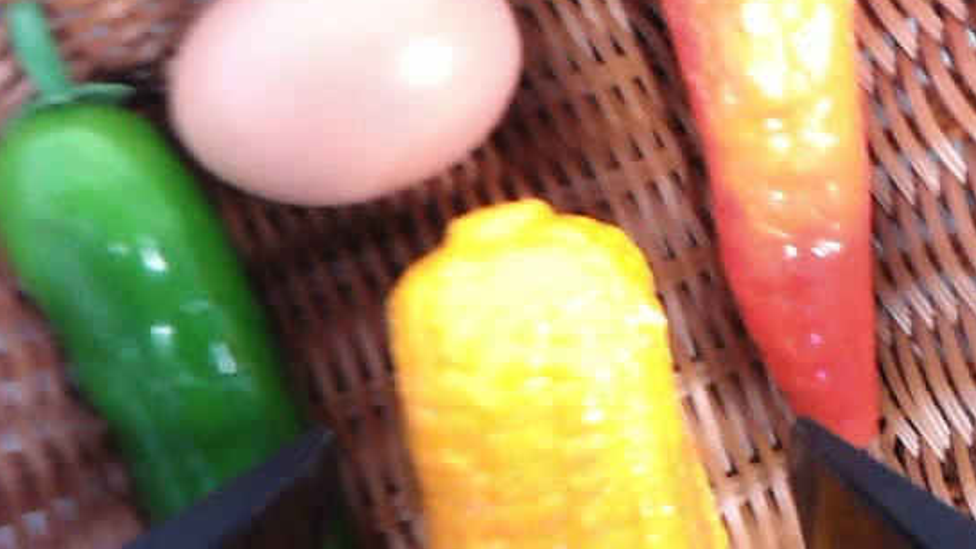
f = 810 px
fingertips—the egg located at (x=347, y=69) distance? I need it in millimetres.
69 mm.
Is the green pepper located at (x=131, y=284) at a distance of less than 30 mm from the tips of the gripper fingers? Reply YES or NO.
NO.
State the lateral offset of the carrot located at (x=768, y=104) with respect to the gripper tips. I need it in millimetres.
Right 31 mm.
If I'm looking through this camera, how far away is the carrot located at (x=768, y=104)? I need it in millimetres.
129 mm.
Gripper-frame vertical error to the carrot located at (x=768, y=104)? I need it in millimetres.
Up 47 mm.
what's the side-to-side gap from the fingers to the corn located at (x=553, y=445)
I need it in millimetres.
Left 3 mm.
